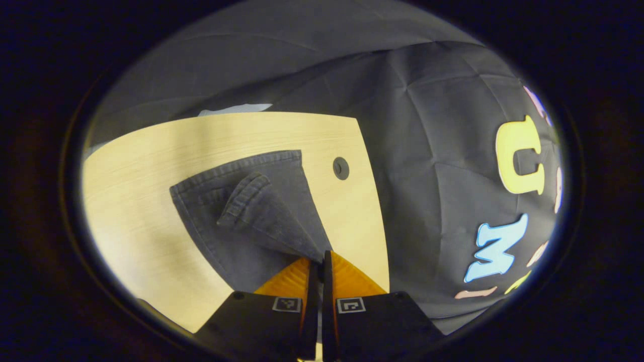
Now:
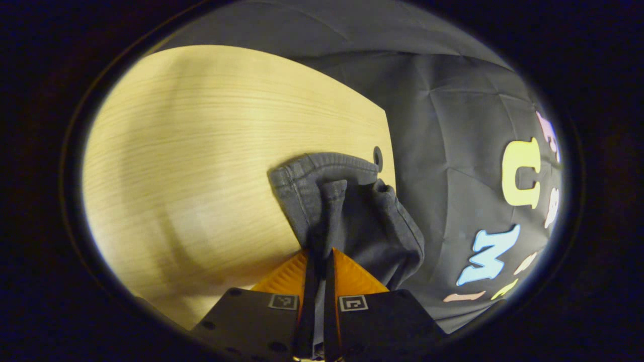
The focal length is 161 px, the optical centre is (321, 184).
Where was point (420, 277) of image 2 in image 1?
[424, 275]
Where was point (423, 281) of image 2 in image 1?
[428, 280]
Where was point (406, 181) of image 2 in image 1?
[394, 183]
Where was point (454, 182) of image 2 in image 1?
[444, 176]
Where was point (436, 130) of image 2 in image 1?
[418, 127]
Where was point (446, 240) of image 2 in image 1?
[444, 236]
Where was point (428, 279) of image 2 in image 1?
[433, 277]
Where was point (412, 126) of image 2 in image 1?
[394, 126]
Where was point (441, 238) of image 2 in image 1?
[438, 235]
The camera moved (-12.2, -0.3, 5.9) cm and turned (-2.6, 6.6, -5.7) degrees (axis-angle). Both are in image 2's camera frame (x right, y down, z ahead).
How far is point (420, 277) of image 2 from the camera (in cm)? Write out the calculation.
In image 1: (424, 275)
Lens distortion: too large to triangulate
Estimated depth ≈ 60.0 cm
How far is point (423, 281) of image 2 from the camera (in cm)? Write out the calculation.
In image 1: (428, 280)
Lens distortion: too large to triangulate
Estimated depth ≈ 59.0 cm
